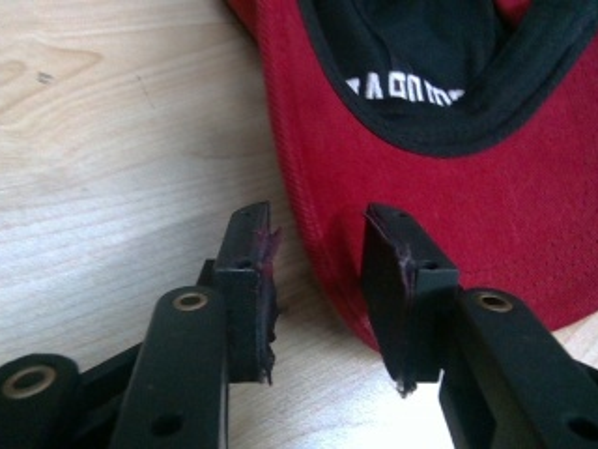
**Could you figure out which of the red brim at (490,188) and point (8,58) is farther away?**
red brim at (490,188)

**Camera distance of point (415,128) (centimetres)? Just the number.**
16.9

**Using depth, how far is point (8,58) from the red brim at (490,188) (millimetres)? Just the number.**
190

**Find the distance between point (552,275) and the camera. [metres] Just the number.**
0.163

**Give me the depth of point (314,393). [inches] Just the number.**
5.0

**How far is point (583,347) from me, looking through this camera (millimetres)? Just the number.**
162

